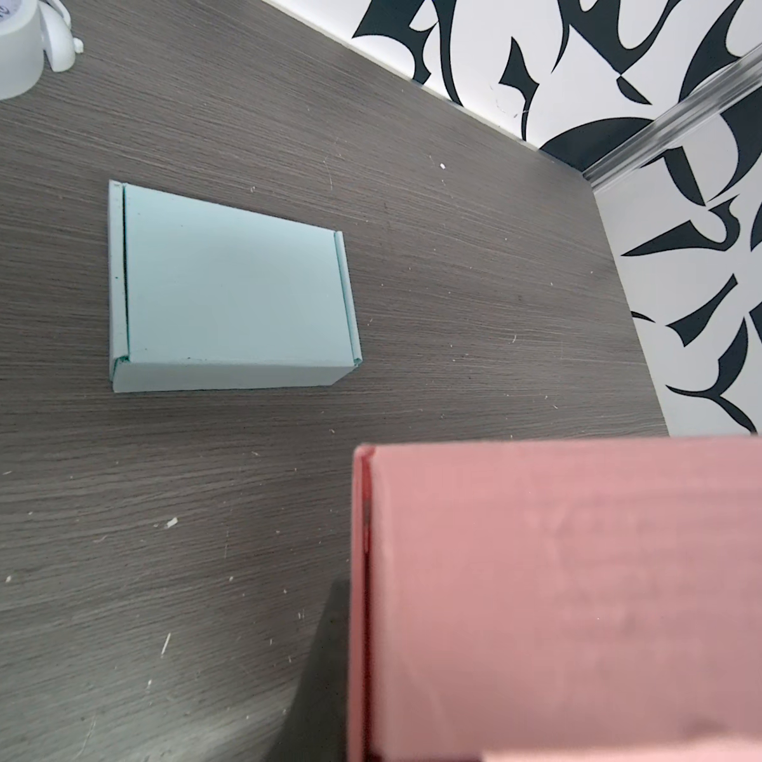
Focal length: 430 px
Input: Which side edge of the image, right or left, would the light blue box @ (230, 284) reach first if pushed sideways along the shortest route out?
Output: left
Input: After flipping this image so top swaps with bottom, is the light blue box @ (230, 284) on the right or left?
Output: left
